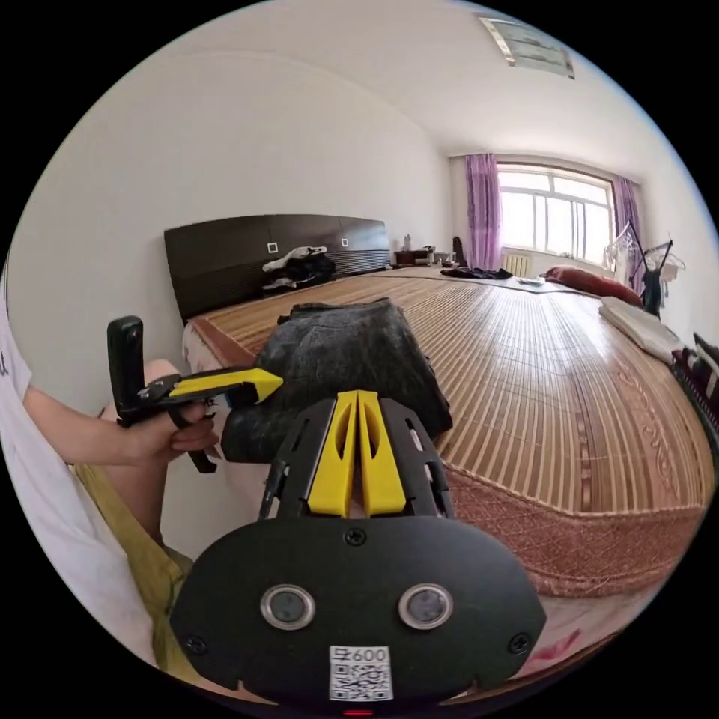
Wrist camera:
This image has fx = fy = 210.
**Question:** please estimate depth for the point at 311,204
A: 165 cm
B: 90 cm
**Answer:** A

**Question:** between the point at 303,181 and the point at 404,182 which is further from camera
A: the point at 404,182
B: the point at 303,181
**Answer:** A

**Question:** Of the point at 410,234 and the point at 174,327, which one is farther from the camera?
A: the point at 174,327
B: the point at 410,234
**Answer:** B

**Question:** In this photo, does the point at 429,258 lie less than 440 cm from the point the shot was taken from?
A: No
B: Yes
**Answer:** B

